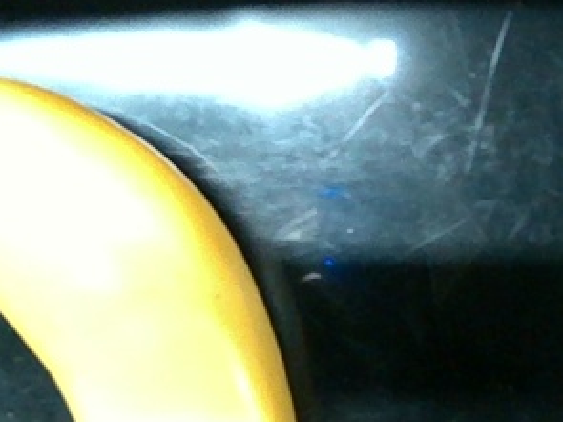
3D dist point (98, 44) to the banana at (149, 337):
6.4 cm
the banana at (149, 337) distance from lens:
12.5 cm
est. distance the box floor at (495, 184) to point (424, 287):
2.6 cm
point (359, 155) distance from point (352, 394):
5.1 cm
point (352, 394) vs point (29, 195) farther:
point (352, 394)
